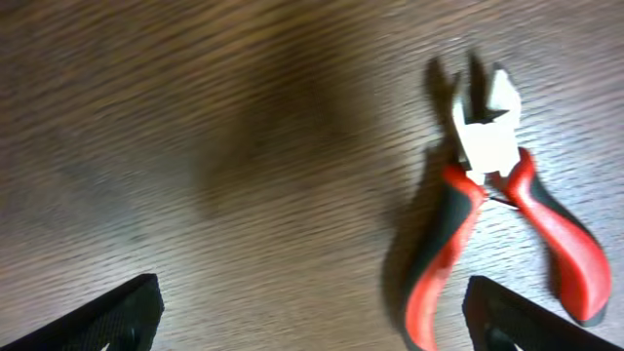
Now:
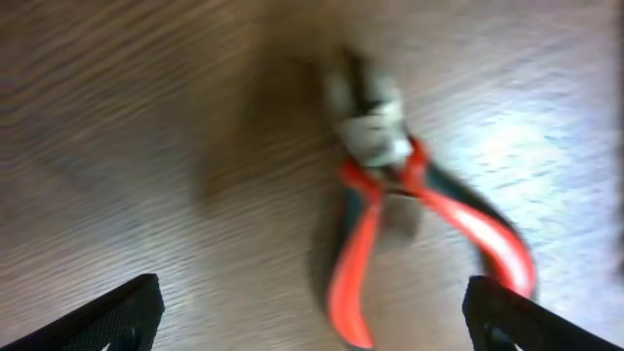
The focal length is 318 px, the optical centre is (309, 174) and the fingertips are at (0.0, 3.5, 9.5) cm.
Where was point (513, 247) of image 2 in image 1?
[593, 259]
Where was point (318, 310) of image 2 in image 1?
[383, 312]
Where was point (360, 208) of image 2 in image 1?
[460, 212]
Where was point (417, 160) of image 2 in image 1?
[524, 169]
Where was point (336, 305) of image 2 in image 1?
[410, 309]
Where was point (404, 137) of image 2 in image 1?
[516, 146]
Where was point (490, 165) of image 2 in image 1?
[578, 179]
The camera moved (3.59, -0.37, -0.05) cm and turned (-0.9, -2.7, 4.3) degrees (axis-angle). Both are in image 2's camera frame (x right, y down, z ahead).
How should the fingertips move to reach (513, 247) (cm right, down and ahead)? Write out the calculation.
In image 1: (593, 259)
Lens distortion: small
Corrected for the turn = (593, 259) rotated by (0.9, 2.7, -4.3) degrees = (626, 234)
Parallax in x = 626 − 513 = 113 px
Pixels from centre = 626 − 309 = 317 px
Depth = (focal length × move right − pixels from centre × move ahead) / parallax = (318 × 3.59 − 317 × (-0.05)) / 113 = (1141.62 − (-15.85)) / 113 = 1157.47 / 113 = 10.2 cm
Right of the camera = (x − centre x) × depth / focal length = (513 − 309) × 10.2 / 318 = 6.5 cm
Down from the camera = (y − centre y) × depth / focal length = (247 − 174) × 10.2 / 318 = 2.3 cm
Offset = (right, down, depth) − fingertips = (6.5, 2.3, 10.2) − (0.0, 3.5, 9.5) = (6.5, -1.2, 0.7) cm
Between the fingers? no
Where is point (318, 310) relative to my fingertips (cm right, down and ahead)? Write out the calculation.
In image 1: (383, 312)
Lens distortion: small
Corrected for the turn = (383, 312) rotated by (0.9, 2.7, -4.3) degrees = (409, 301)
Parallax in x = 409 − 318 = 91 px
Pixels from centre = 409 − 309 = 100 px
Depth = (focal length × move right − pixels from centre × move ahead) / parallax = (318 × 3.59 − 100 × (-0.05)) / 91 = (1141.62 − (-5)) / 91 = 1146.62 / 91 = 12.6 cm
Right of the camera = (x − centre x) × depth / focal length = (318 − 309) × 12.6 / 318 = 0.4 cm
Down from the camera = (y − centre y) × depth / focal length = (310 − 174) × 12.6 / 318 = 5.4 cm
Offset = (right, down, depth) − fingertips = (0.4, 5.4, 12.6) − (0.0, 3.5, 9.5) = (0.4, 1.9, 3.1) cm
Between the fingers? no
